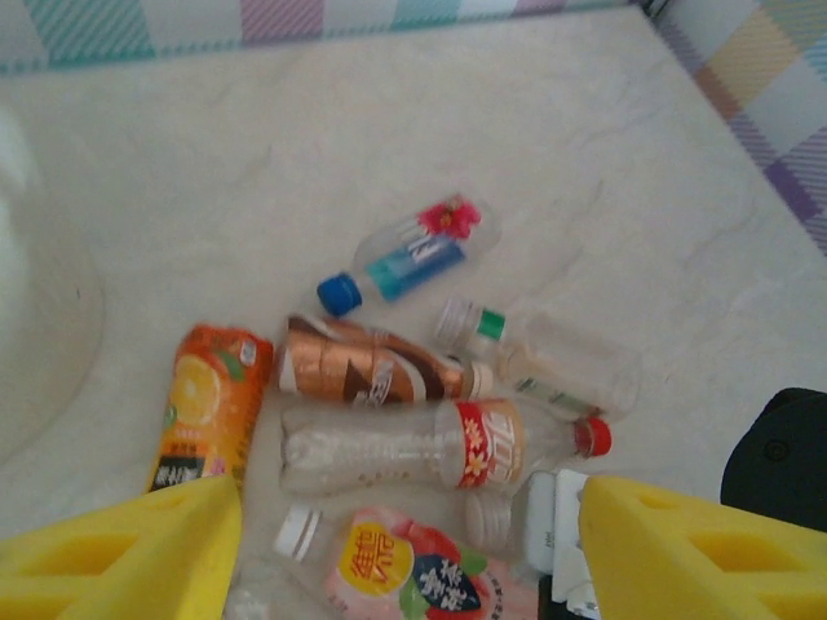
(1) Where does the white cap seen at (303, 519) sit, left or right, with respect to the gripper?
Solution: Left, judging by the image.
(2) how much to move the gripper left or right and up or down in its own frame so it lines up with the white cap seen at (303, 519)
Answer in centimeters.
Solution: Move the gripper 6.3 cm left and 17.5 cm down.
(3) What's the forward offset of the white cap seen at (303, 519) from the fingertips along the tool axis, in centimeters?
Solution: Estimated 15.2 cm.
